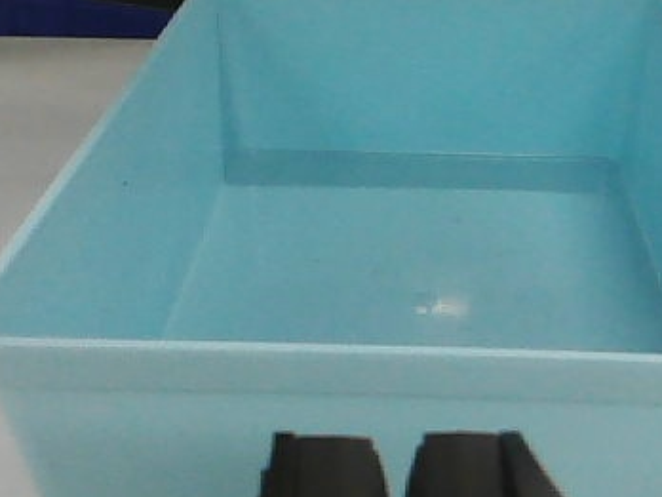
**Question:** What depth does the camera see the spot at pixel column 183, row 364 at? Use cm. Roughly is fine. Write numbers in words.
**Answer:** twenty-five centimetres

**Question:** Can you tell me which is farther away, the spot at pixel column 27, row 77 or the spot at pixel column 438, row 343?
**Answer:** the spot at pixel column 27, row 77

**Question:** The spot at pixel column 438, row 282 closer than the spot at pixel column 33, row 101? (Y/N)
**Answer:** Y

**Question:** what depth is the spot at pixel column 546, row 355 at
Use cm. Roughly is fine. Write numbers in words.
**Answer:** twenty-four centimetres

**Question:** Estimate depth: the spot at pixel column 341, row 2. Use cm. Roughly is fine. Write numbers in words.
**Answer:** fifty centimetres

